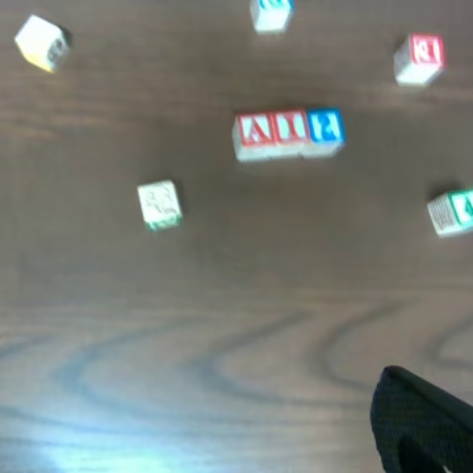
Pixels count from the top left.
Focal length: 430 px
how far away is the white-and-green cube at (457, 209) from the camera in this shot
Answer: about 354 mm
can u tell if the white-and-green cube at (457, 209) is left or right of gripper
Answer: right
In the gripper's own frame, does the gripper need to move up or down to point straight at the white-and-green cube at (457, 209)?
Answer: down
